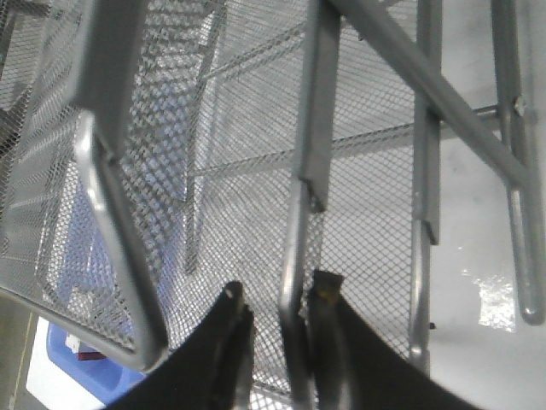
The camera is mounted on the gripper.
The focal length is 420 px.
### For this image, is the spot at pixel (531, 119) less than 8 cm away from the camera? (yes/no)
no

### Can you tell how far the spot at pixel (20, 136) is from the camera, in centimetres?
Estimated at 28.5 cm.

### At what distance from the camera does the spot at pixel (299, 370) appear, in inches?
Approximately 3.8 in.

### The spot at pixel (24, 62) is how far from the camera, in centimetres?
Estimated at 30.1 cm.

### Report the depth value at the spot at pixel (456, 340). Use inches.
It's about 8.0 in away.

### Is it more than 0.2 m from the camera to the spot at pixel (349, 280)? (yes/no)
yes

